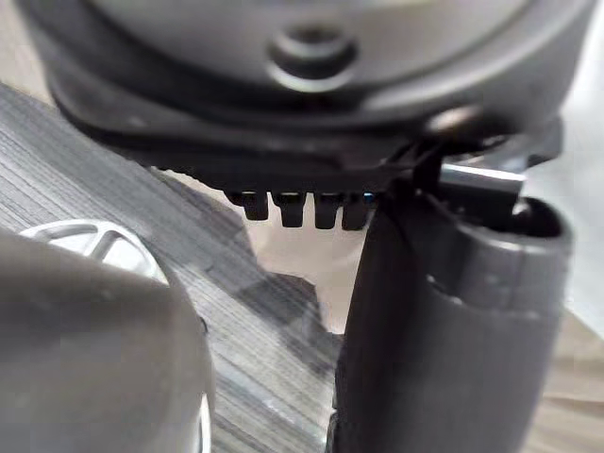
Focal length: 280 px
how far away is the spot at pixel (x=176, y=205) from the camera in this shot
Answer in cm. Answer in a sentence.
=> From the viewpoint of this photo, the spot at pixel (x=176, y=205) is 57.3 centimeters away.
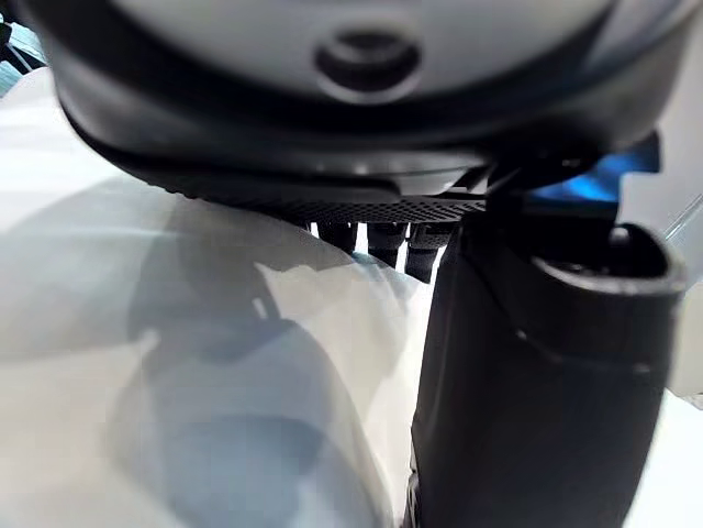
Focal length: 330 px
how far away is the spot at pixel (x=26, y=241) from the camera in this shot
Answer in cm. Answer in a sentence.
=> From the viewpoint of this photo, the spot at pixel (x=26, y=241) is 8.1 centimeters away.
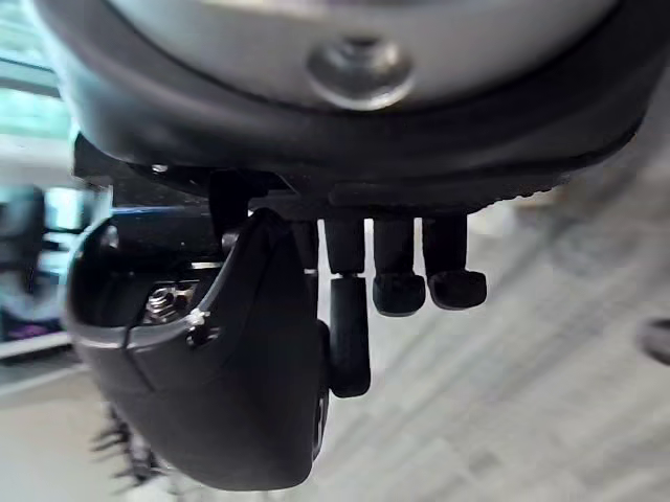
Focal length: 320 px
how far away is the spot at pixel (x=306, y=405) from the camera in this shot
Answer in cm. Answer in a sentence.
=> From the viewpoint of this photo, the spot at pixel (x=306, y=405) is 7.4 centimeters away.
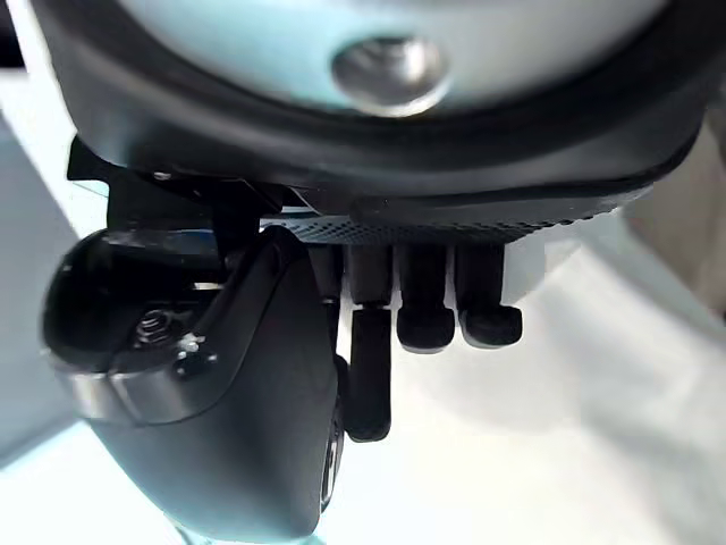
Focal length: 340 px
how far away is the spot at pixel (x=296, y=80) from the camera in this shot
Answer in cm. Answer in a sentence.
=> From the viewpoint of this photo, the spot at pixel (x=296, y=80) is 4.4 centimeters away.
